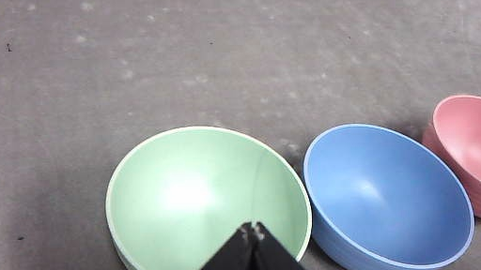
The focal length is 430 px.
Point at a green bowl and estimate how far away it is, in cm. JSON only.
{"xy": [197, 197], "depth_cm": 38.4}
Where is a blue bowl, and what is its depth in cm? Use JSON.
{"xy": [386, 199], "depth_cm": 42.7}
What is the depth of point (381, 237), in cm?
40.2
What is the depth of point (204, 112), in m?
0.482
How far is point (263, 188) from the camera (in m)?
0.367
